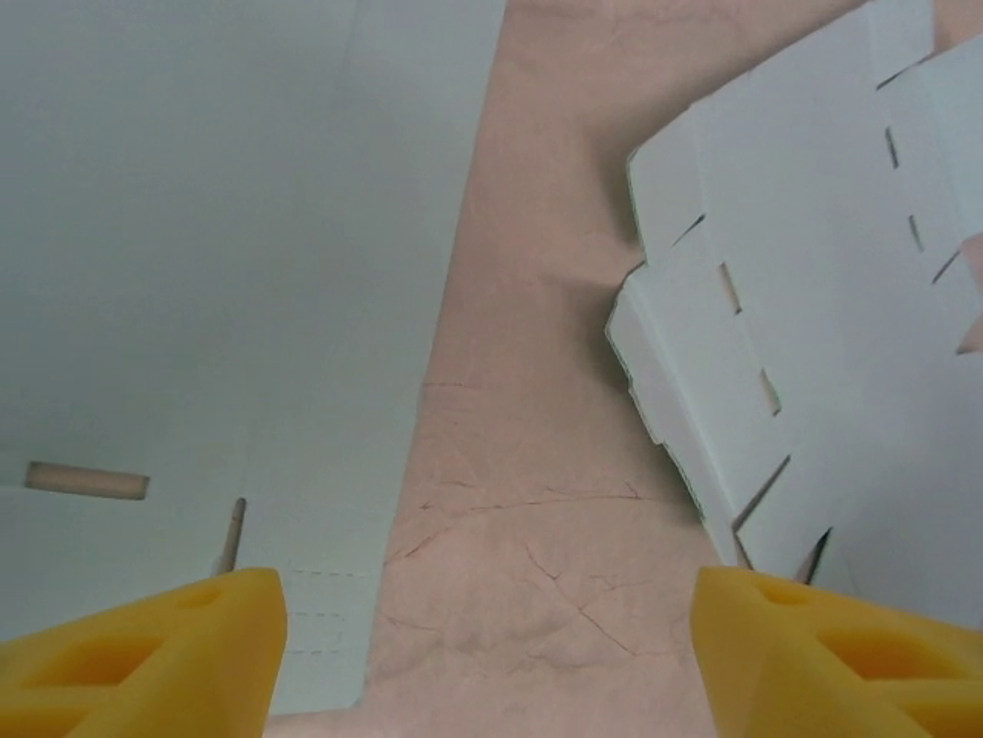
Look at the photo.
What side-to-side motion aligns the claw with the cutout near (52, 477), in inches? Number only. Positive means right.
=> -3.2
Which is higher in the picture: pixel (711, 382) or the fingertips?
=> pixel (711, 382)
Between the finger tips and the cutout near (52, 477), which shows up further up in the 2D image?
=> the cutout near (52, 477)
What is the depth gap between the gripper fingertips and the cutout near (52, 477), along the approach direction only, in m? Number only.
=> 0.025
